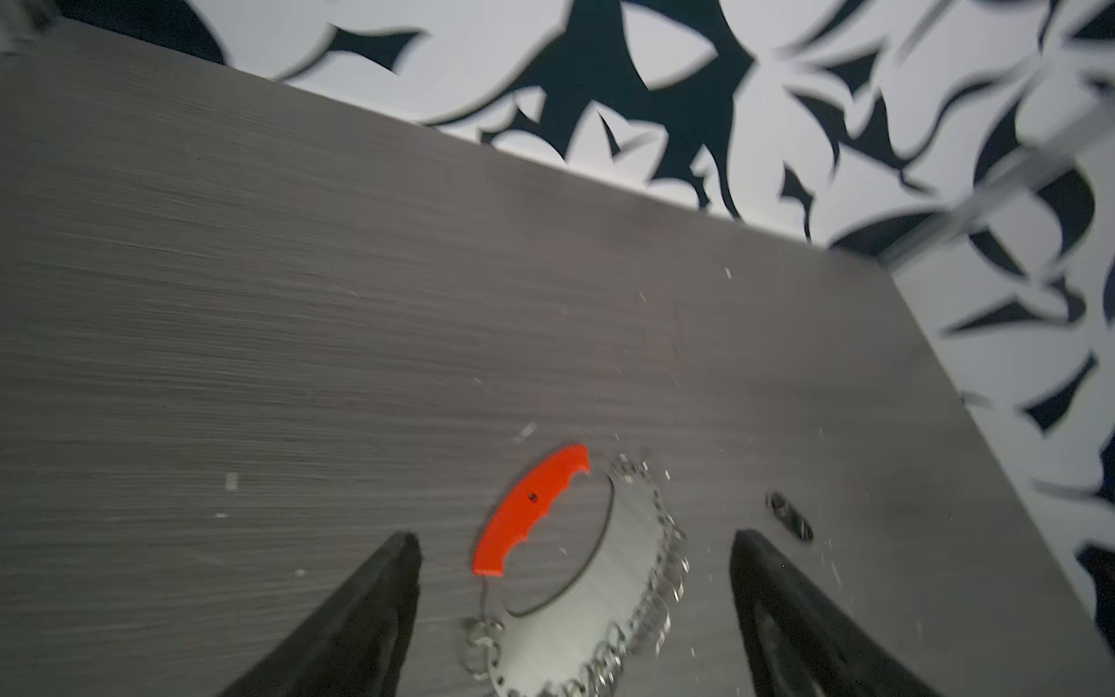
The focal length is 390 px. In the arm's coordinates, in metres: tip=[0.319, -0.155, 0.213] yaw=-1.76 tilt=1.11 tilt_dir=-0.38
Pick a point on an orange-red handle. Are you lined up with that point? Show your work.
Orange-red handle: pixel (540, 487)
Spot straight below the gripper: (456, 602)
Error right in the picture ≈ 0.052 m
Error up in the picture ≈ 0.069 m
Picture right, in the arm's axes = (cos(yaw), sin(yaw)) = (cos(-1.76), sin(-1.76)) = (-0.188, -0.982)
Picture up, in the arm's axes = (-sin(yaw), cos(yaw)) = (0.982, -0.188)
Move = error right × picture right + error up × picture up = 0.052 × (-0.188, -0.982) + 0.069 × (0.982, -0.188) = (0.058, -0.064) m
New position = tip + move = (0.319, -0.155) + (0.058, -0.064) = (0.377, -0.219) m
Length of the move = √(0.058² + (-0.064)²) = 0.086 m
Lined up (within 0.02 m)? 0.086 ≥ 0.02, so no
